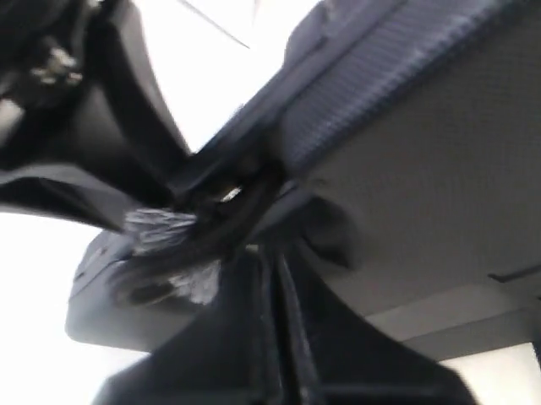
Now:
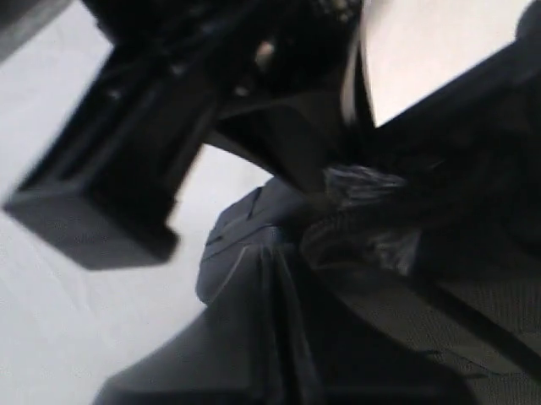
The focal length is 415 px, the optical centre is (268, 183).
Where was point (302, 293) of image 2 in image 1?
on the gripper
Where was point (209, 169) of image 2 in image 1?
hidden
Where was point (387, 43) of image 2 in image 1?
[272, 37]
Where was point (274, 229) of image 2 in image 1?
[122, 262]
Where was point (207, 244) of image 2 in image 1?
[74, 280]
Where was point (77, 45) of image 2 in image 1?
out of view
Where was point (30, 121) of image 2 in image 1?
out of view
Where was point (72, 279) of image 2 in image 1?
out of view
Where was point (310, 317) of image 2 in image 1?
on the gripper
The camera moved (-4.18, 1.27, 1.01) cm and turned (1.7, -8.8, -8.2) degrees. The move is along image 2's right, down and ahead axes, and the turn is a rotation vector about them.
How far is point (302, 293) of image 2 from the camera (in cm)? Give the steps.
Same point in image 1: it moves with the camera, so can't triangulate
Depth ≈ 8.7 cm
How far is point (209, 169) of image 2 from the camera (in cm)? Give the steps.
Same point in image 1: hidden, so can't triangulate
Depth ≈ 49.0 cm
